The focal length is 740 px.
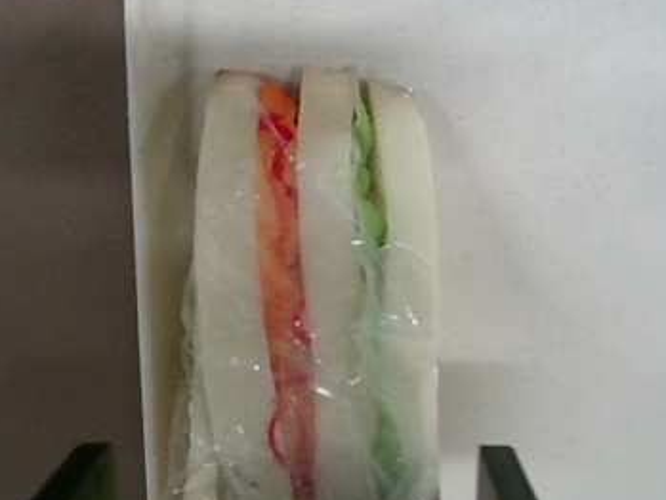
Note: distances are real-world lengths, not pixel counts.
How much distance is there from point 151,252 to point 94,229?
20mm

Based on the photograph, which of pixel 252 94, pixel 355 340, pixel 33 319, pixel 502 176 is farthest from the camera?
pixel 33 319

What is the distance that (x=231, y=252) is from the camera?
0.136 meters

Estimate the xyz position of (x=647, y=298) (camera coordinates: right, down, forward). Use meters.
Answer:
(0.081, 0.012, 0.188)

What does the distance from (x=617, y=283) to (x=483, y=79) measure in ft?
0.207

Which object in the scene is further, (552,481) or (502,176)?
(552,481)

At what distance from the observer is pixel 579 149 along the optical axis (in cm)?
17.6

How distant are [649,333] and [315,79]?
4.29 inches

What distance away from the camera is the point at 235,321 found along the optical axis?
13.5 cm

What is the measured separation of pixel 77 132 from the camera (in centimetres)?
18.5

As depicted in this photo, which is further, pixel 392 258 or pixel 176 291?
pixel 176 291

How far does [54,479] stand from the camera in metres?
0.137

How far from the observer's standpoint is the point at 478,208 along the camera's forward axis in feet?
0.598

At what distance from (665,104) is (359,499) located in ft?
0.376

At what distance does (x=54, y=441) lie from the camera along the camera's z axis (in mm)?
217

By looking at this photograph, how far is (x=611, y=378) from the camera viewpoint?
0.643 feet

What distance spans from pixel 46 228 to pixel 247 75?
0.236 ft

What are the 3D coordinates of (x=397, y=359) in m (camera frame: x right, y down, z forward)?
(0.012, 0.020, 0.133)

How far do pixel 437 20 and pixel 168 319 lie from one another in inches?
3.94

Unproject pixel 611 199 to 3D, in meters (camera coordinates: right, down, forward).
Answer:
(0.069, -0.012, 0.180)

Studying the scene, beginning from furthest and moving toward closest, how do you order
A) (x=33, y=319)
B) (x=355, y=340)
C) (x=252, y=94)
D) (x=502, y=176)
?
(x=33, y=319) → (x=502, y=176) → (x=252, y=94) → (x=355, y=340)

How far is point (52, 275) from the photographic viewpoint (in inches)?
7.82

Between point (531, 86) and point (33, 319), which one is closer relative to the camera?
point (531, 86)
